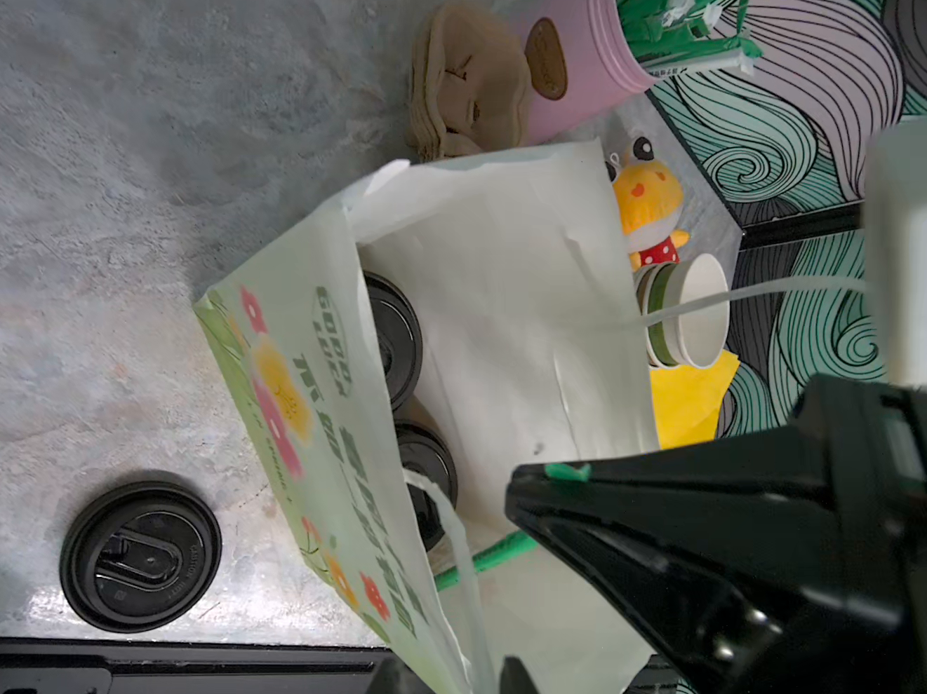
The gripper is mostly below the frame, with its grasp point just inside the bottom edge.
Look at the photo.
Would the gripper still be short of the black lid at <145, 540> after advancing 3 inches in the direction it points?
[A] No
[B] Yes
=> B
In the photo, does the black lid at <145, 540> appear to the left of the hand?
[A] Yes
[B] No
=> A
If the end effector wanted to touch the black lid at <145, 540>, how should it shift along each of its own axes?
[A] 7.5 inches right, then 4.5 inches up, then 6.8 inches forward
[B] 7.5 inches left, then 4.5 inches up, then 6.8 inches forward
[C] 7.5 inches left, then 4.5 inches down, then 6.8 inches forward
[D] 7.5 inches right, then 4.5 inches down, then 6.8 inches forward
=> C
